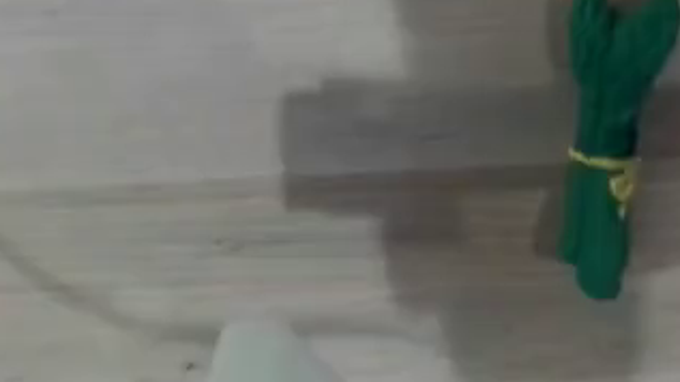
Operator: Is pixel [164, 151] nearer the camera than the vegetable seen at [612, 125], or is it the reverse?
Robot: The vegetable seen at [612, 125] is nearer.
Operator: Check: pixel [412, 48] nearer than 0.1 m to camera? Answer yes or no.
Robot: No.
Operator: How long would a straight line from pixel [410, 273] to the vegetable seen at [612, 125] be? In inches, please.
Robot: Approximately 3.5 in.
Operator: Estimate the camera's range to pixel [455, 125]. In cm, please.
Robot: Its depth is about 26.8 cm.
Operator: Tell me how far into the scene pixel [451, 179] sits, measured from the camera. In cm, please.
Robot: I'd estimate 27.3 cm.
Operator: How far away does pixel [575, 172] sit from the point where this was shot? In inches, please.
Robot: 9.9 in.
